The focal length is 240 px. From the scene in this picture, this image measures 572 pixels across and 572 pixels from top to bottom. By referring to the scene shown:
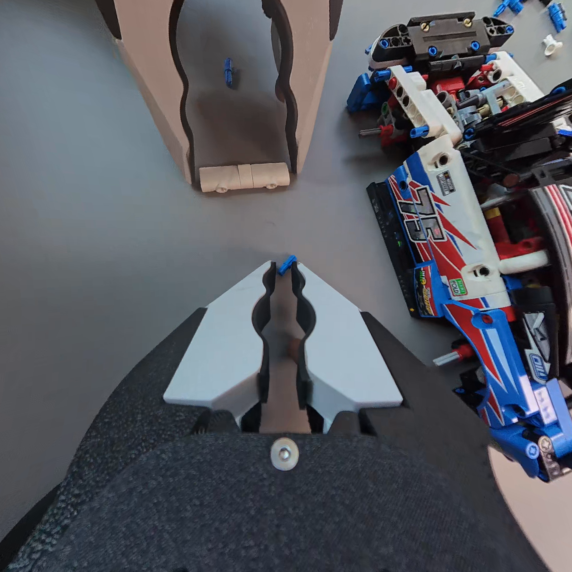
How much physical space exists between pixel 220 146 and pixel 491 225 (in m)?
0.185

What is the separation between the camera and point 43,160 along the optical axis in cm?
14.1

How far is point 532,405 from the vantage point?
4.70 inches

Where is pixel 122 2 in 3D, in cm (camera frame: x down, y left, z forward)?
(-10.6, 6.1, 9.0)

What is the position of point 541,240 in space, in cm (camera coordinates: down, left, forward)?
(-2.2, -12.4, 11.6)

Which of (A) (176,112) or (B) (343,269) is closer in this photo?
(A) (176,112)

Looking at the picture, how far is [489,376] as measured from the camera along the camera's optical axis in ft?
0.411

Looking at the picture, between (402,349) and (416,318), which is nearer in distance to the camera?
(402,349)

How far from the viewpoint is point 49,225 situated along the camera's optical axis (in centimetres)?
13.8

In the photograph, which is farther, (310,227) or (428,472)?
(310,227)

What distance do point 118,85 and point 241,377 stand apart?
0.651 feet

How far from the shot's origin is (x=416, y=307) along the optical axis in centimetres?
16.1

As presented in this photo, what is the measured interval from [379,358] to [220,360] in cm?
4.9

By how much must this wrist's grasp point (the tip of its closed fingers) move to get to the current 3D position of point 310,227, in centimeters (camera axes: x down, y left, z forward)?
(-2.5, -1.6, 1.0)

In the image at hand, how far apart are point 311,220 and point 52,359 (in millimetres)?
172

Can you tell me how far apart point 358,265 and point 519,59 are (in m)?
0.239

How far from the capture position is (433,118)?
0.444 ft

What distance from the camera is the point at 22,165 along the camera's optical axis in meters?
0.139

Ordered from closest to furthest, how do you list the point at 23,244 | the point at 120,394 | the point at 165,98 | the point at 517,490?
the point at 120,394
the point at 165,98
the point at 23,244
the point at 517,490

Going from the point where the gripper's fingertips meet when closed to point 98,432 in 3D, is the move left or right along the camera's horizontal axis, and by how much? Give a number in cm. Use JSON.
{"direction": "left", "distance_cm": 4.4}

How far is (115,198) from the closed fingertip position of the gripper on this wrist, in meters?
0.110

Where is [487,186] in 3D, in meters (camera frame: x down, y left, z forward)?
(-0.054, -0.109, 0.130)

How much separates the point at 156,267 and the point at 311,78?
133 millimetres

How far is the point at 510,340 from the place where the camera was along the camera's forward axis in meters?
0.122

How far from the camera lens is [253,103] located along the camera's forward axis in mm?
166

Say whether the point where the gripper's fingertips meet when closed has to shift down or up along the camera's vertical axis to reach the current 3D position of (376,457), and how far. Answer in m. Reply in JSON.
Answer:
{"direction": "down", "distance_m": 0.050}

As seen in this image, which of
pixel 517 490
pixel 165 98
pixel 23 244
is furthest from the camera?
pixel 517 490
